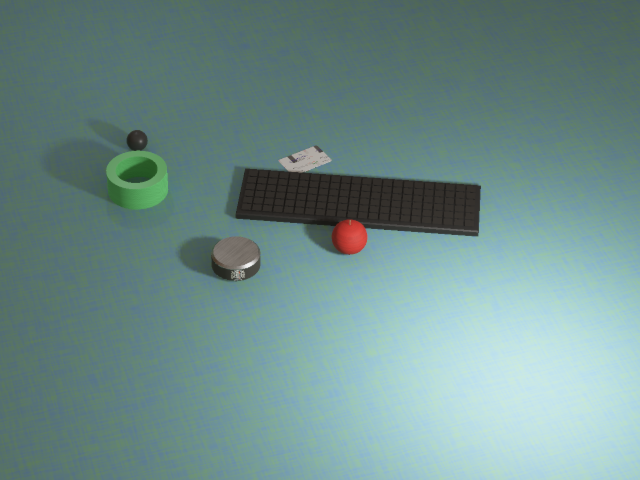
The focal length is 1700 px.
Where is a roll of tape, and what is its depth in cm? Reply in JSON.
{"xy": [141, 190], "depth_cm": 304.2}
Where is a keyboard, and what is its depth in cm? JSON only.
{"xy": [360, 202], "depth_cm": 306.6}
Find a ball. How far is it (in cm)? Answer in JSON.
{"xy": [137, 140], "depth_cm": 316.7}
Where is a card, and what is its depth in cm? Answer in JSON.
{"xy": [305, 160], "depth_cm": 317.9}
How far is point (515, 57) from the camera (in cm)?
343.4
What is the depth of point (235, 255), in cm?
292.9
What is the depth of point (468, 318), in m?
2.870
